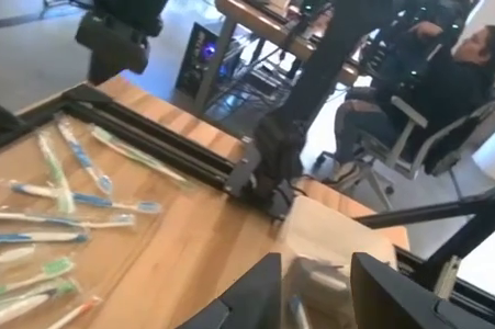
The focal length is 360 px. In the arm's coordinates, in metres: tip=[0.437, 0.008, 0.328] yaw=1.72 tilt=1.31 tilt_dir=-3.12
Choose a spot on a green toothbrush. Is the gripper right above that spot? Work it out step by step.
Green toothbrush: at (57, 268)
Where the gripper would land: below the picture
Error right in the picture ≈ -0.159 m
Error up in the picture ≈ 0.204 m
Picture right, in the arm's axes = (cos(yaw), sin(yaw)) = (cos(1.72), sin(1.72)) = (-0.149, 0.989)
Picture up, in the arm's axes = (-sin(yaw), cos(yaw)) = (-0.989, -0.149)
Move = error right × picture right + error up × picture up = -0.159 × (-0.149, 0.989) + 0.204 × (-0.989, -0.149) = (-0.178, -0.188) m
Goal = tip + move = (0.437, 0.008) + (-0.178, -0.188) = (0.259, -0.180) m
Distance to move = √((-0.178)² + (-0.188)²) = 0.259 m
Lined up (within 0.02 m)? 0.259 ≥ 0.02, so no
